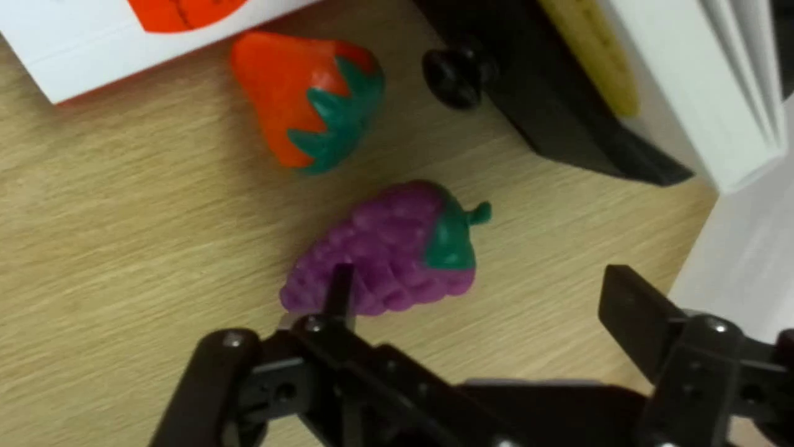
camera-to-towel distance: Not in the image
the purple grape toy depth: 0.162 m
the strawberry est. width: 0.041 m
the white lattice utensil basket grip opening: White lattice utensil basket not visible
